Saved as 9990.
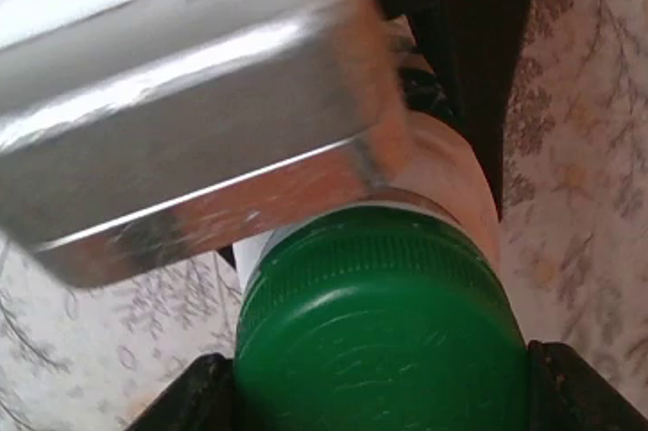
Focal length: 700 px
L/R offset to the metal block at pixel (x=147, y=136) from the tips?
2.0cm to the left
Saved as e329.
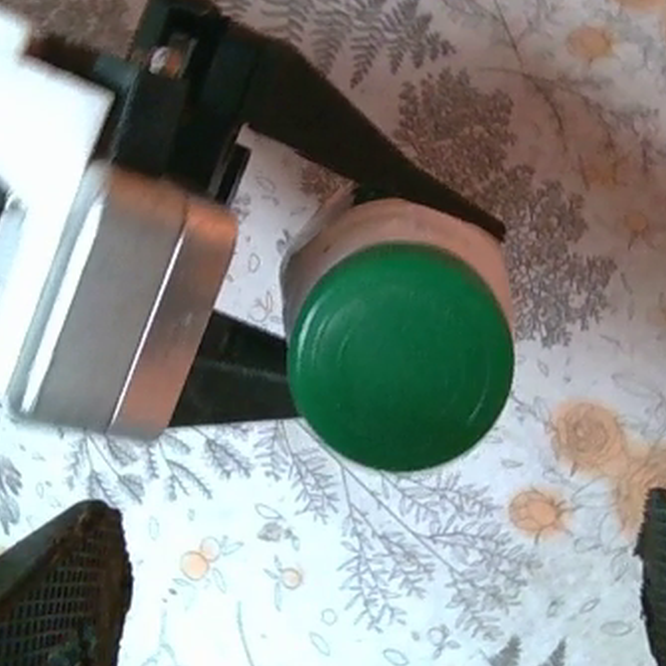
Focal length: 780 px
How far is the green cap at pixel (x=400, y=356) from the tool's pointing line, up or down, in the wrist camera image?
0.1cm up
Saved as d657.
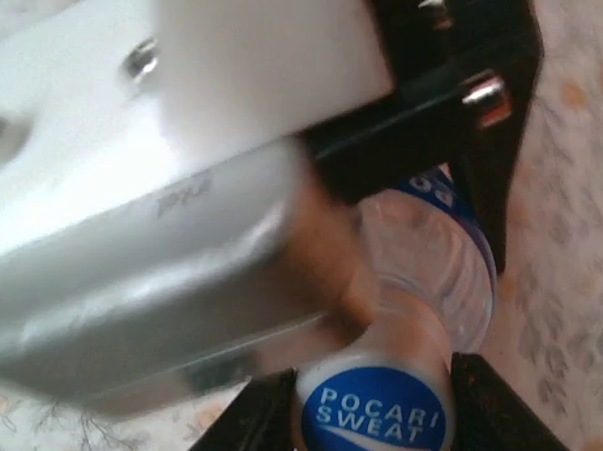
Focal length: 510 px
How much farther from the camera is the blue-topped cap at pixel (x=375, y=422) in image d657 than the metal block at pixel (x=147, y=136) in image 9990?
2.2cm
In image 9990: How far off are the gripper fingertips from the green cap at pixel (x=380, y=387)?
Roughly 0.8cm
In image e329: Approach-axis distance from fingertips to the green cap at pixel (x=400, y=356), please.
Roughly 3.9cm
